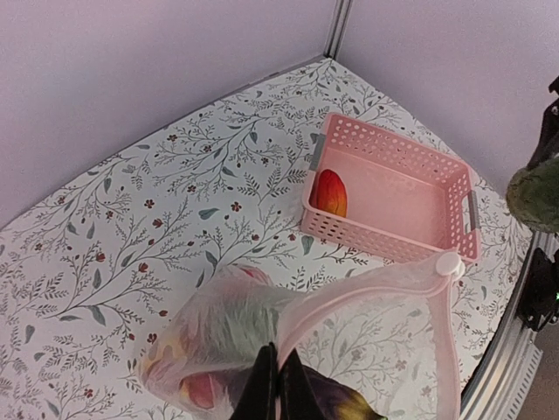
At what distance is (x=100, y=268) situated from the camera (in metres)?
0.385

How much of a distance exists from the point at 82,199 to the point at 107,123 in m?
0.138

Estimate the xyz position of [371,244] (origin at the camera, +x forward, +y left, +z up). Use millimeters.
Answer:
(427, -141, -57)

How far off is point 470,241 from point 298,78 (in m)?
0.518

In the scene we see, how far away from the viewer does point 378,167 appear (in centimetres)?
54.5

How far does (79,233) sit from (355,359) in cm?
45.9

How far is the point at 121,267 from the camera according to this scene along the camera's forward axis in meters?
0.392

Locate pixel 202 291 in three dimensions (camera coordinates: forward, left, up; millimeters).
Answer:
(382, 101, -115)

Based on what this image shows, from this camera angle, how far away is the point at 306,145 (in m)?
0.556

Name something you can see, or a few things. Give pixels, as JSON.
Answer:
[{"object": "pinkish zipper strip", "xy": [368, 293]}]

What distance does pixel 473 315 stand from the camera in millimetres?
414

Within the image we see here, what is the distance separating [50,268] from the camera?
36.8 centimetres

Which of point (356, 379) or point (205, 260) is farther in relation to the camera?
point (205, 260)

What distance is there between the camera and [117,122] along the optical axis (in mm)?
465

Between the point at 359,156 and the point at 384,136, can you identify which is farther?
the point at 359,156

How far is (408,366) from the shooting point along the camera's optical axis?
0.362m

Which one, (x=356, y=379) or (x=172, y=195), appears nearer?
(x=356, y=379)

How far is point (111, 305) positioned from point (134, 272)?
6.0 cm
